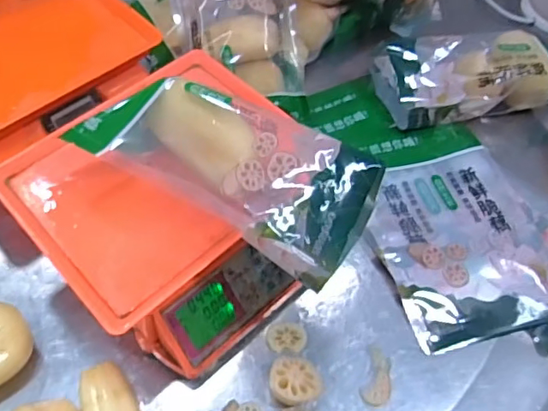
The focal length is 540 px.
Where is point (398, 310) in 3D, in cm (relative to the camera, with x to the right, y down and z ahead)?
(13.8, 11.6, 62.9)

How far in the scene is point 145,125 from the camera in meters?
0.549

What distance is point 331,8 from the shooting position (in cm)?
77.2

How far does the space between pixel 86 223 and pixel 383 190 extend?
0.372 m

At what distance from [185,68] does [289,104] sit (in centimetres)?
14.9

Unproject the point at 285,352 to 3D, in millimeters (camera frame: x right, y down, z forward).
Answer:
(11, 156, 593)

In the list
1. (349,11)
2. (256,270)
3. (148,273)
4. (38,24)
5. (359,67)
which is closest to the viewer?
(148,273)

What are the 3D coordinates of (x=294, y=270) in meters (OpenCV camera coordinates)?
(0.017, 0.056, 0.487)

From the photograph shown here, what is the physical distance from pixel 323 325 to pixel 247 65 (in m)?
0.339

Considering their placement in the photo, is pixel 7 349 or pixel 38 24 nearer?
pixel 7 349

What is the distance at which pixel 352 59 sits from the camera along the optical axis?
0.883 meters

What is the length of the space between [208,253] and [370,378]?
0.224 meters

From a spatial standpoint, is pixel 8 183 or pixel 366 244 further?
pixel 366 244

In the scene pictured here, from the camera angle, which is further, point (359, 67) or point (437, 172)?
point (359, 67)

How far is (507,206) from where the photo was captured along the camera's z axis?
0.690 m

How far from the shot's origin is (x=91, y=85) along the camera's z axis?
63.4cm

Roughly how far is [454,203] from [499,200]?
0.057 m

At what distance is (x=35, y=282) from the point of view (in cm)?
60.3

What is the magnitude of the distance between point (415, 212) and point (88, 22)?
48.1 centimetres

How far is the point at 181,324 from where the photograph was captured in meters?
0.534

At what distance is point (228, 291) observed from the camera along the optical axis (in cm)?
56.0

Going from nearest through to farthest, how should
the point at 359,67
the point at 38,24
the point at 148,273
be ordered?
the point at 148,273, the point at 38,24, the point at 359,67

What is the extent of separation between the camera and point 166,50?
0.758m
